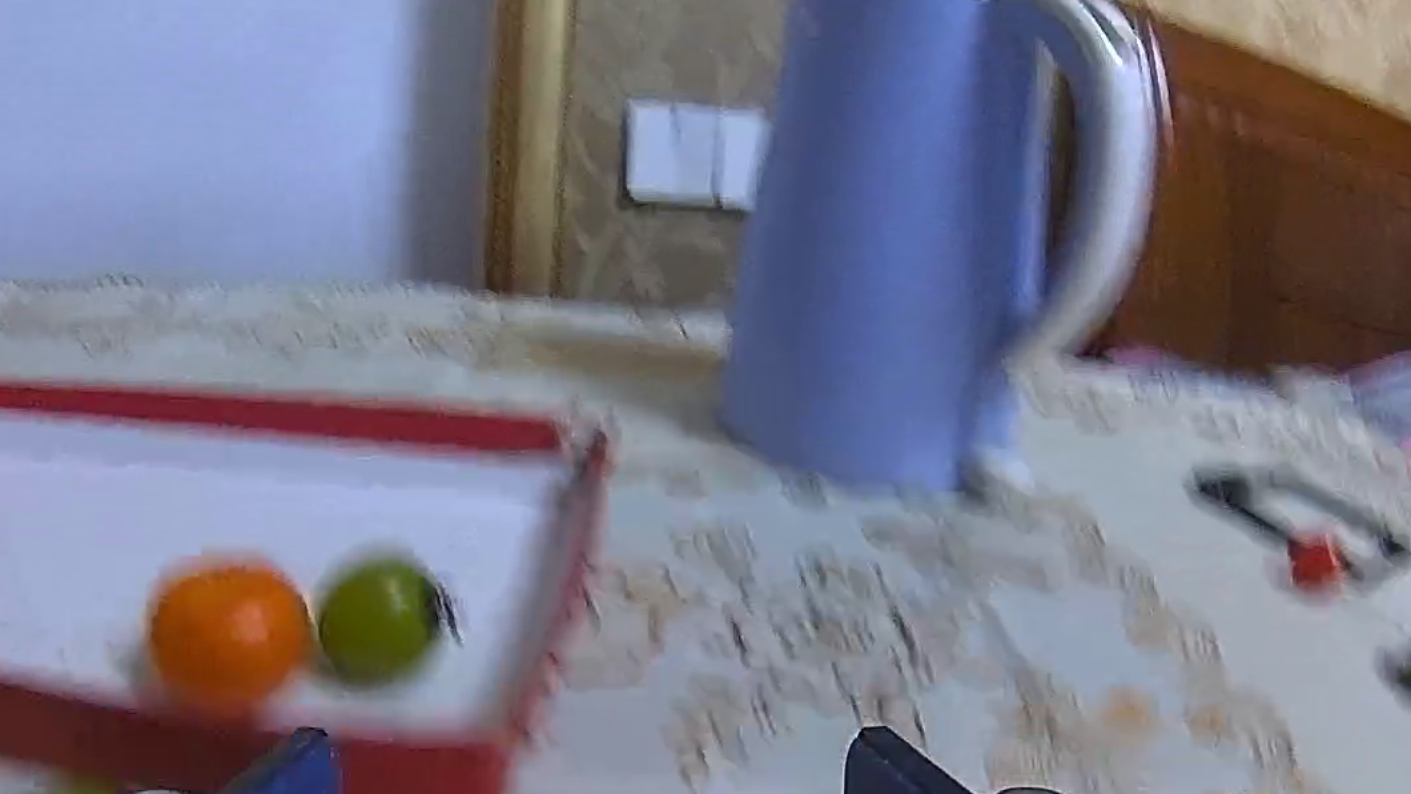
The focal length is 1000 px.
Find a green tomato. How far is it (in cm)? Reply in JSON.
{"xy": [388, 613], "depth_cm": 24.7}
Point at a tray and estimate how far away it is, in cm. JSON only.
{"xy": [55, 504], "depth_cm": 34.5}
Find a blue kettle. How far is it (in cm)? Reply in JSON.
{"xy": [889, 300], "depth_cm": 39.6}
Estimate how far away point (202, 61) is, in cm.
88.4
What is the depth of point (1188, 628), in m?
0.32
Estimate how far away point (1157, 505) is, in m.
0.43
